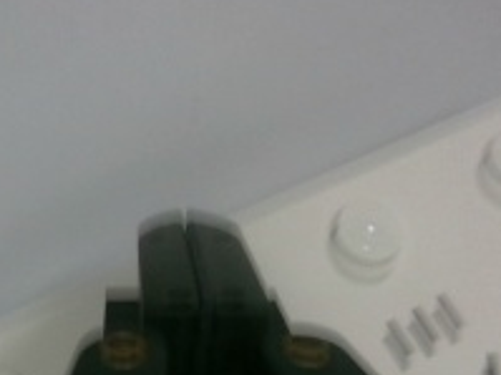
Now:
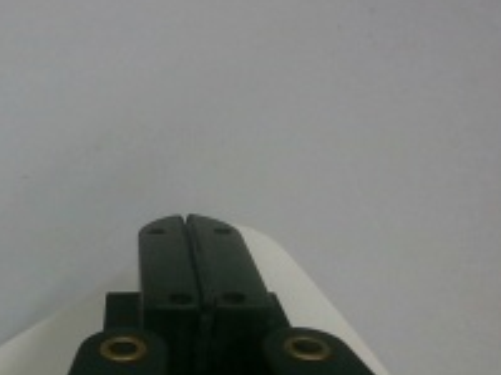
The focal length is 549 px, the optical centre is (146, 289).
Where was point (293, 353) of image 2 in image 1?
on the gripper
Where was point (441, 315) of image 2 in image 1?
out of view
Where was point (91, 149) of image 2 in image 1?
[373, 33]
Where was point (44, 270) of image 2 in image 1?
[334, 131]
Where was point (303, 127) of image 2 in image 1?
out of view
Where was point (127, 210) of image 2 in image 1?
[407, 88]
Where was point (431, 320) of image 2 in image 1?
out of view
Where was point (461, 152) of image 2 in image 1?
out of view
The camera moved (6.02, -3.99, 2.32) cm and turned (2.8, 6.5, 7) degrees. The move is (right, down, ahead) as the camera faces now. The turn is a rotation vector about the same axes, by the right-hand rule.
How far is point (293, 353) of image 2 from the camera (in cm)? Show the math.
Same point in image 1: it moves with the camera, so can't triangulate
Depth ≈ 7.4 cm
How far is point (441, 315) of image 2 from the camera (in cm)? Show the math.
Same point in image 1: out of view, so can't triangulate
Depth ≈ 15.4 cm
